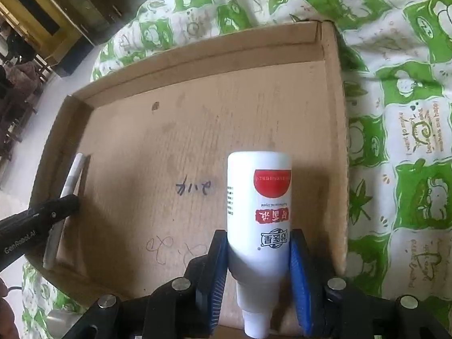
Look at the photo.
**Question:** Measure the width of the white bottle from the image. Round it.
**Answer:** approx. 1 inch

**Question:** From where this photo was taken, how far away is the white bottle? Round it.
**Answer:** approx. 4 inches

